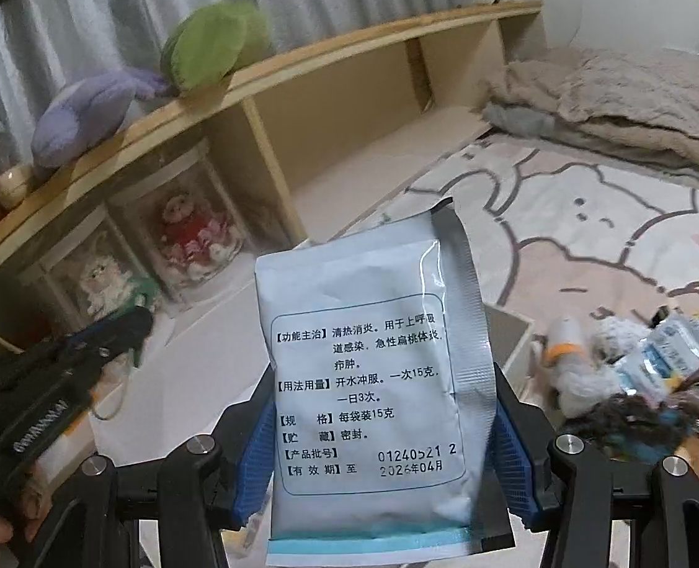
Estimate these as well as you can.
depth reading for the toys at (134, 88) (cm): 30
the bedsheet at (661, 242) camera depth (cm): 43
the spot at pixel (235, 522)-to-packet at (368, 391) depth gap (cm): 3
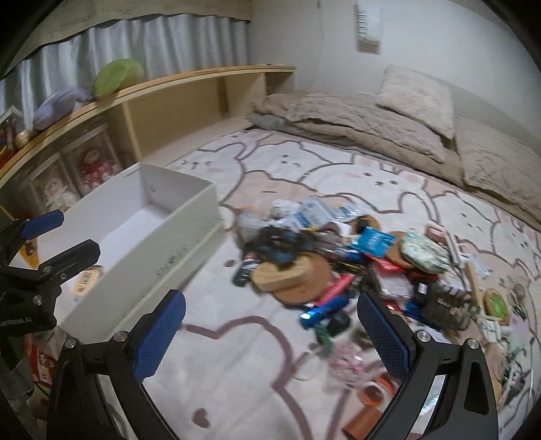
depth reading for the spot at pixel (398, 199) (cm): 48
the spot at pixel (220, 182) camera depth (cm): 55
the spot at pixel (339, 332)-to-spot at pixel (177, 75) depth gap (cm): 21
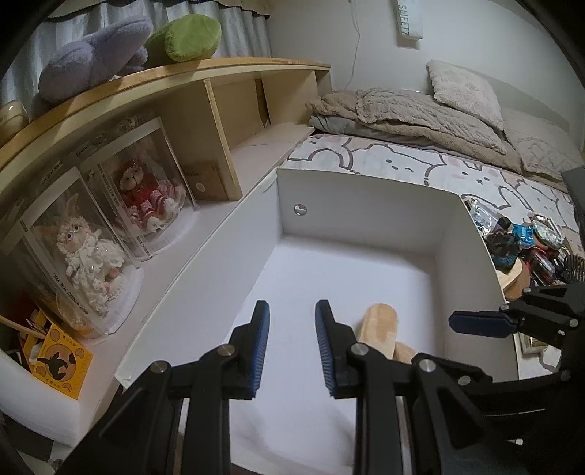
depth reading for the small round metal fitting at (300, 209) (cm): 34
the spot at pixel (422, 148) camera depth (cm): 66
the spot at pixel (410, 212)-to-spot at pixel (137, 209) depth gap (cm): 6
